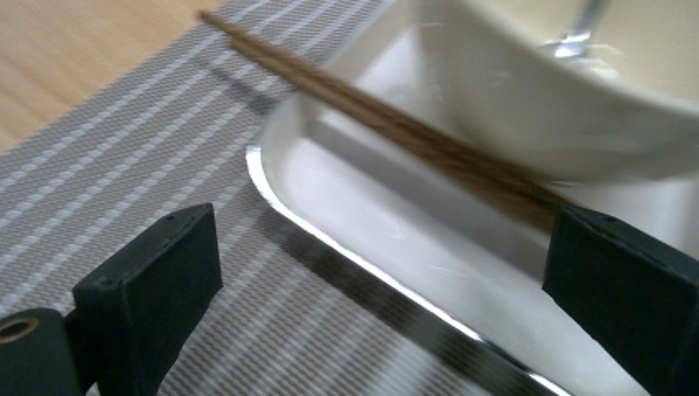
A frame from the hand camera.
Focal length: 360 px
Prompt: Quick one: depth of the surface at (473, 198)?
Response: 13.0 centimetres

Prompt: Between the surface at (262, 212) and the surface at (531, 187), what's the distance?
Response: 8.8 centimetres

Prompt: Of the surface at (591, 231) and the surface at (262, 212), is the latter farther from the camera?
Response: Yep

Prompt: What's the distance to the surface at (531, 187) from the camera position?
Response: 10.9 centimetres

Prompt: Give the 3D distance separating the surface at (473, 198) and the surface at (403, 134).
Response: 3.7 centimetres

Prompt: does the camera sit more than 7 centimetres from the surface at (403, 134)
Response: Yep

Prompt: What is the distance between the camera and the surface at (518, 226)?
Response: 12.6 centimetres

